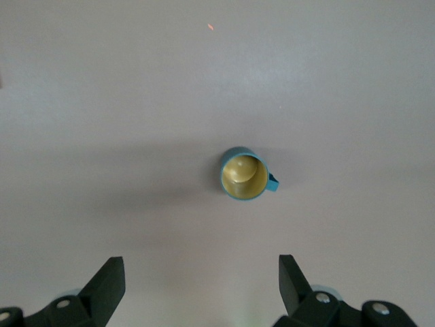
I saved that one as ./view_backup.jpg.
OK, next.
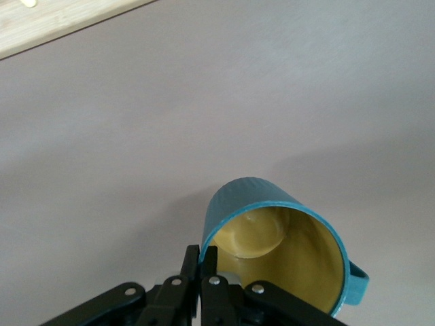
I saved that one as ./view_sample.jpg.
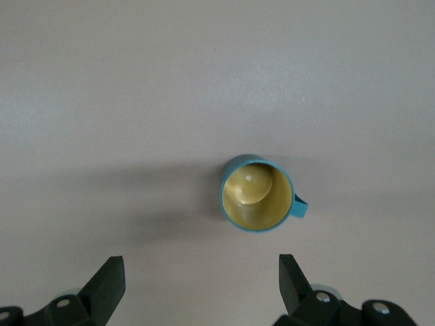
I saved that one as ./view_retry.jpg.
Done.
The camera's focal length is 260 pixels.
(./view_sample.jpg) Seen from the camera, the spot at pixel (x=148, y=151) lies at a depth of 14 inches.
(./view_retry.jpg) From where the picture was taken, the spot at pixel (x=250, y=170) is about 15 inches away.
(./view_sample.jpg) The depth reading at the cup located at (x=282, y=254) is 8 inches.
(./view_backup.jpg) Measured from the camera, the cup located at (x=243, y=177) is 21 inches away.
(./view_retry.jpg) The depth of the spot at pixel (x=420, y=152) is 15 inches.
